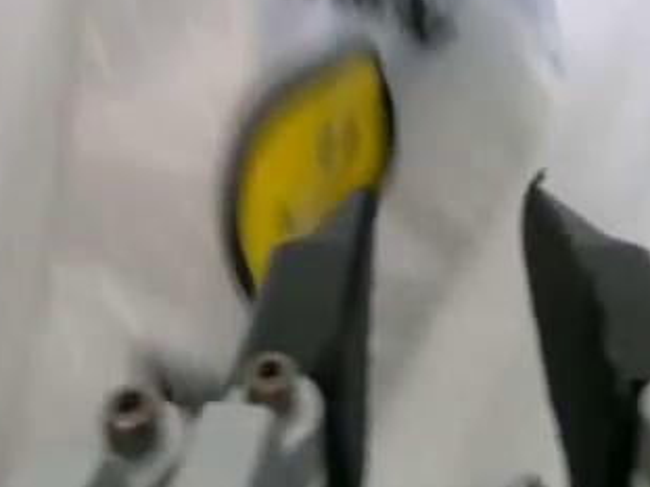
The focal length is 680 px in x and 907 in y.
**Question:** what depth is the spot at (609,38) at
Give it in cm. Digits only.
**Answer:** 48.4

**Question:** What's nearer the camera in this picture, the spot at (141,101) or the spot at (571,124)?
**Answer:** spot at (141,101)

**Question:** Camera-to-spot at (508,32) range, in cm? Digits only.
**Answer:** 40.4

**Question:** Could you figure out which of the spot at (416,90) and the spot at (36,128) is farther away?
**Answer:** spot at (416,90)

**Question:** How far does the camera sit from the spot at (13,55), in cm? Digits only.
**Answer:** 34.1

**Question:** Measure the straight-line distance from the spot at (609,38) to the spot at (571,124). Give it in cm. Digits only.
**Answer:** 5.8

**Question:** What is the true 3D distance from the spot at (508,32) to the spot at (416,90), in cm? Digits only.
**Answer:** 6.3

